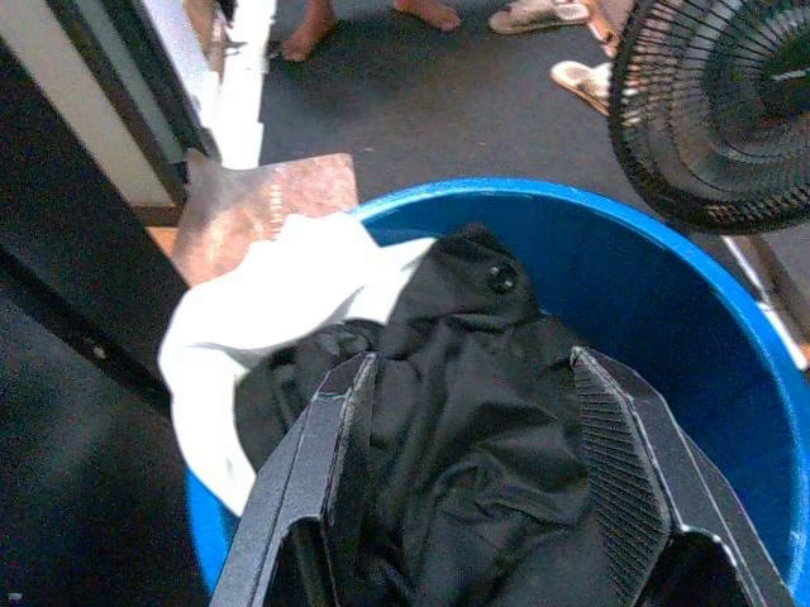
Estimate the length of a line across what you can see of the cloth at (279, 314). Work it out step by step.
Real size ≈ 16.0 cm
Edge pixels: (180, 447), (352, 219)
Size in the image = √((352 − 180)² + (447 − 219)²) = 286 px
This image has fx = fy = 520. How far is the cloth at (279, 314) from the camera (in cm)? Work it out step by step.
Distance = focal length × real size / size in the image = 520 × 16.0 / 286 = 29.1 cm
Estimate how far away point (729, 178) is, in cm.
51.9
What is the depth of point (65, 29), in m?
0.722
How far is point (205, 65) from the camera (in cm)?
106.9
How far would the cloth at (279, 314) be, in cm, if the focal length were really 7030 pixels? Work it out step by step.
Distance = focal length × real size / size in the image = 7030 × 16.0 / 286 = 393.3 cm
